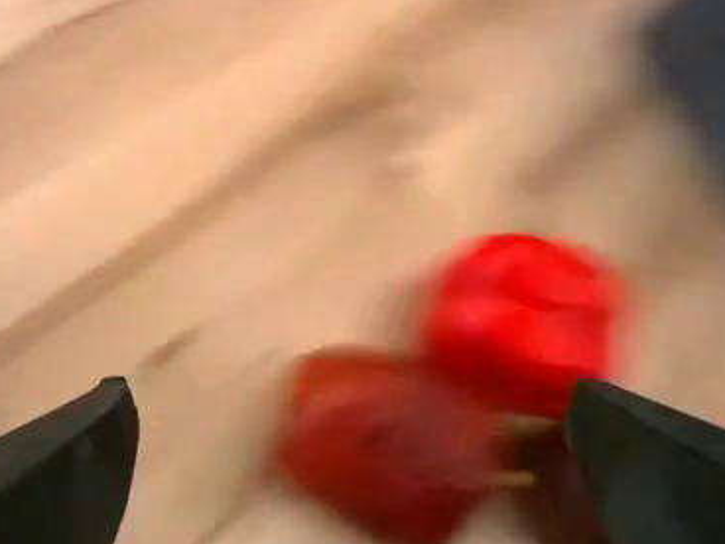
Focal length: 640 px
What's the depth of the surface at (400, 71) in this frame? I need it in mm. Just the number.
347
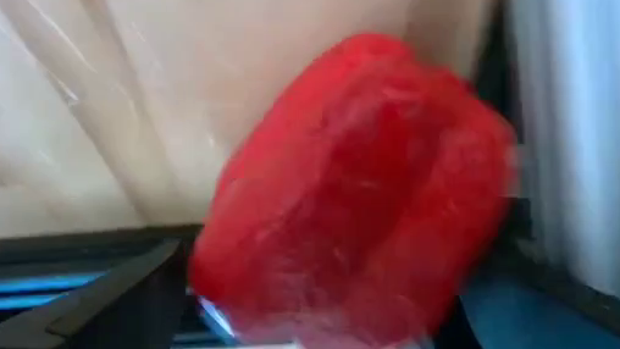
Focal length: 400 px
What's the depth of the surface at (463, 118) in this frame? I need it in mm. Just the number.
81
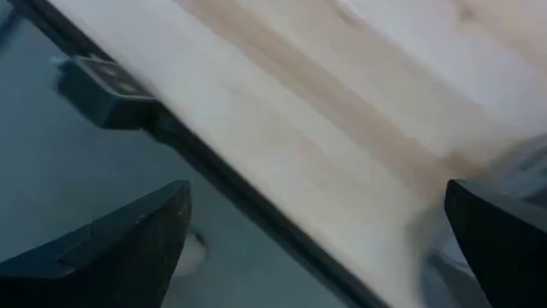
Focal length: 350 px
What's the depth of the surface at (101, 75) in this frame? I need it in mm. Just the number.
232
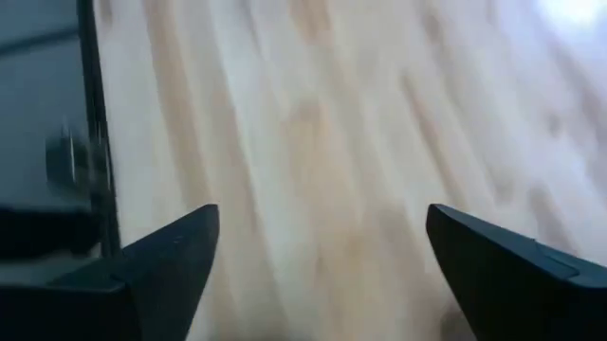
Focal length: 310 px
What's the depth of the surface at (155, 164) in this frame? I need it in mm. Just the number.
317
